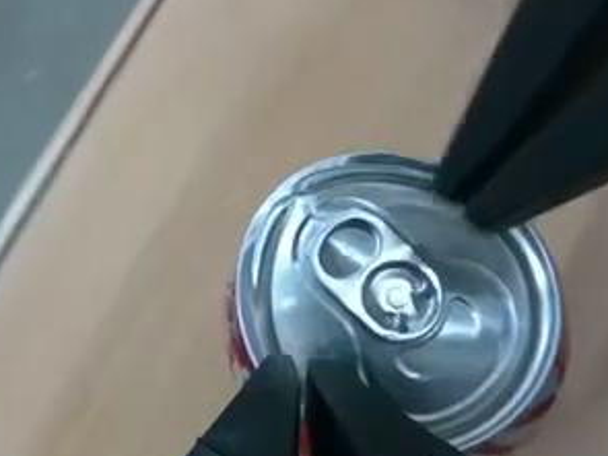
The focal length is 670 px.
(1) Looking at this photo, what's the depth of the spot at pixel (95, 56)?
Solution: The spot at pixel (95, 56) sits about 135.1 cm away.
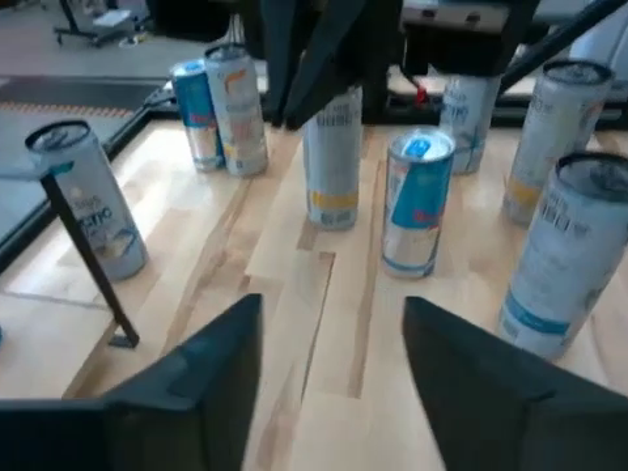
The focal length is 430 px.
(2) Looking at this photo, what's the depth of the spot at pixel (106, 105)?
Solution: The spot at pixel (106, 105) sits about 281.2 cm away.
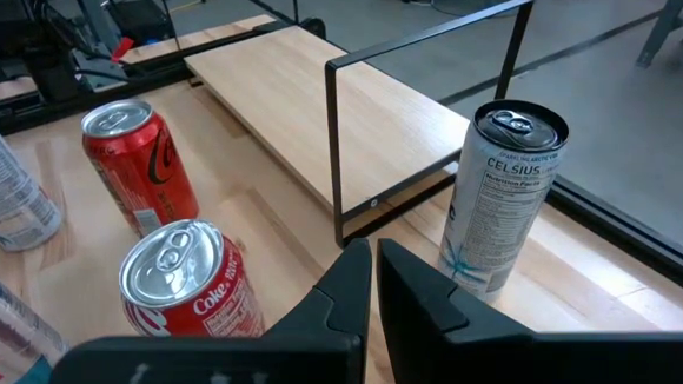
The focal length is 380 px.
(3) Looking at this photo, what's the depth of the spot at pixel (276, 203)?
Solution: The spot at pixel (276, 203) sits about 40.3 cm away.
